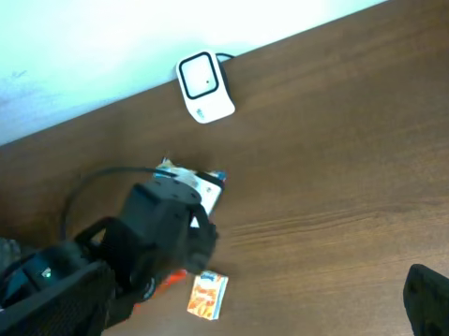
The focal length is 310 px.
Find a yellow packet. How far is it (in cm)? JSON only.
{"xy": [205, 298], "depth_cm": 53.6}
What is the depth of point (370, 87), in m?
0.580
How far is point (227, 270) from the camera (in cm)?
55.6
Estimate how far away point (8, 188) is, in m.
0.802
